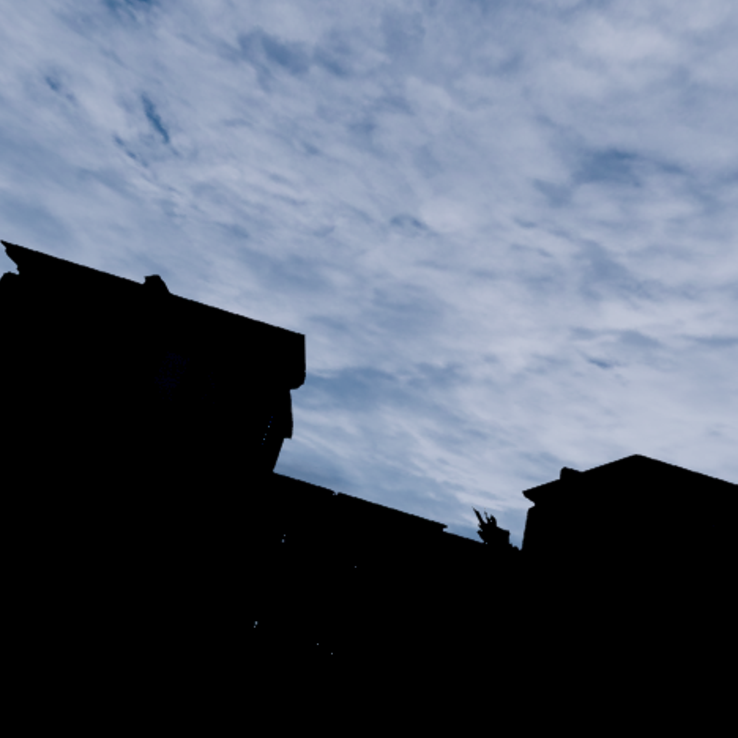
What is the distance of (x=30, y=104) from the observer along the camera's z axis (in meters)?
80.9

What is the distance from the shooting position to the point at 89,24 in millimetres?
81514

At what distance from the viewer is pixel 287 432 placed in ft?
103

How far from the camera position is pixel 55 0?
79701 mm

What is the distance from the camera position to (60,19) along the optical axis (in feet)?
264
